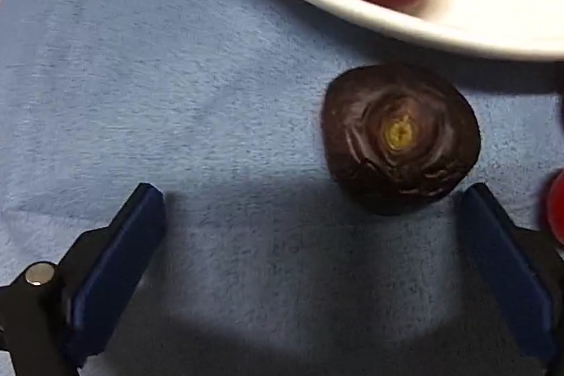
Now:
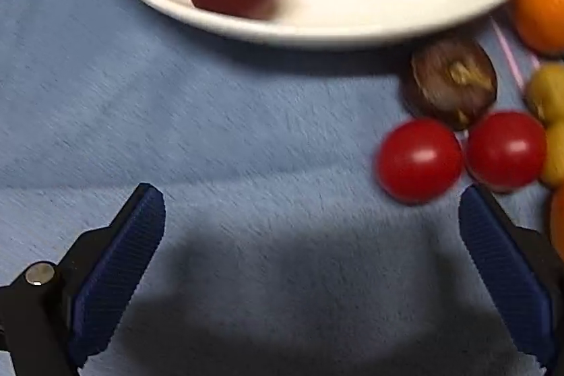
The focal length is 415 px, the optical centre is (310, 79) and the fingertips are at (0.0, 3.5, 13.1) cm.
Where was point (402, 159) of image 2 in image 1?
out of view
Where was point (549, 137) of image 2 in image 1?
out of view
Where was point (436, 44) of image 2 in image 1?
out of view
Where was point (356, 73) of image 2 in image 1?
[519, 89]
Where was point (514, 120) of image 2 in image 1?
out of view
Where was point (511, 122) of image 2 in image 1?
out of view
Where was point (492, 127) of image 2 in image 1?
out of view
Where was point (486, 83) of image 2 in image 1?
out of view
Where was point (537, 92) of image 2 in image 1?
out of view
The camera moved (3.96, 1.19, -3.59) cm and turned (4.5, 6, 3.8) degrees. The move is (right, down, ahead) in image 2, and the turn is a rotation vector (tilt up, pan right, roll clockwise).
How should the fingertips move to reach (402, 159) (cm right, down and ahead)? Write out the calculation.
Same point in image 1: out of view, so can't triangulate
Depth by eye ≈ 13.2 cm
Right of the camera = (x − centre x) × depth ÷ focal length = (402 − 310) × 13.2 ÷ 415 = 2.9 cm
Down from the camera = (y − centre y) × depth ÷ focal length = (159 − 79) × 13.2 ÷ 415 = 2.5 cm
From the fingertips = (right, down, depth) − fingertips = (2.9, 2.5, 13.2) − (0.0, 3.5, 13.1) = (2.9, -1.0, 0.1) cm
Between the fingers? maybe
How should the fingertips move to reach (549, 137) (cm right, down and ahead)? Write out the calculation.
Same point in image 1: out of view, so can't triangulate
Depth by eye ≈ 14.3 cm
Right of the camera ≈ 9.4 cm
Down from the camera ≈ 2.3 cm
From the fingertips = (right, down, depth) − fingertips = (9.4, 2.3, 14.3) − (0.0, 3.5, 13.1) = (9.4, -1.2, 1.2) cm
Between the fingers? no
